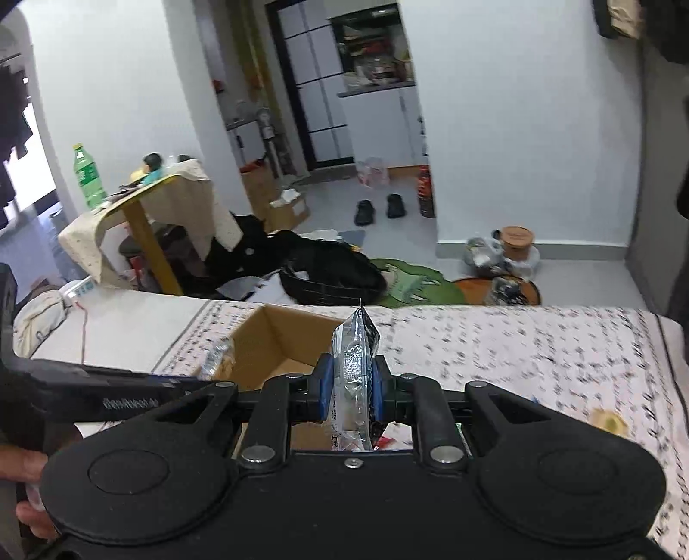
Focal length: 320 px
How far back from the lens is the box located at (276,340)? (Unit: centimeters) 43.6 centimeters.
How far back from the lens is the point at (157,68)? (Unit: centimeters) 120.4 centimeters.
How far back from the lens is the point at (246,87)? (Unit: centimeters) 270.5 centimeters.
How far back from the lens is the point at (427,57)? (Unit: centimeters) 95.3 centimeters.
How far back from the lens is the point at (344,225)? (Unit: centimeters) 195.1 centimeters.
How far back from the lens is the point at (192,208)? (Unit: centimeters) 121.2 centimeters.
